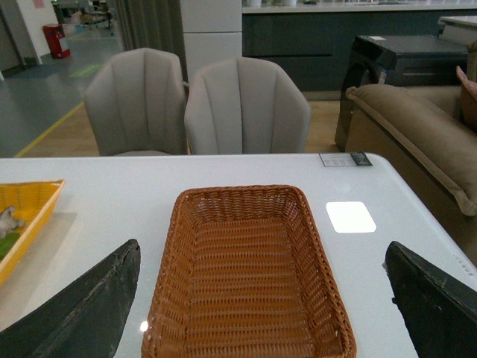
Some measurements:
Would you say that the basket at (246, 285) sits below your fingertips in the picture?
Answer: yep
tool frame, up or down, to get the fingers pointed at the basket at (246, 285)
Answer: down
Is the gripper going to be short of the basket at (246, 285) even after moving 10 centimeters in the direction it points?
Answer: yep
